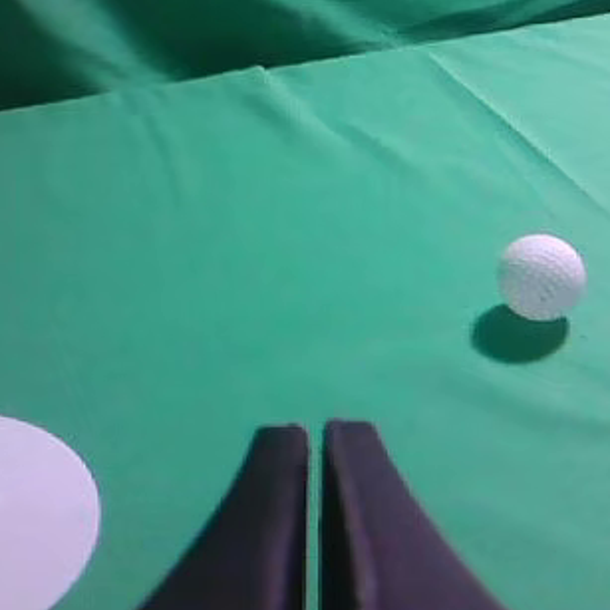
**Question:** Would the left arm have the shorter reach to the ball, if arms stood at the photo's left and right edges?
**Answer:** No.

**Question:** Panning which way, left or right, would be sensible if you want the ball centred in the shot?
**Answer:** Right.

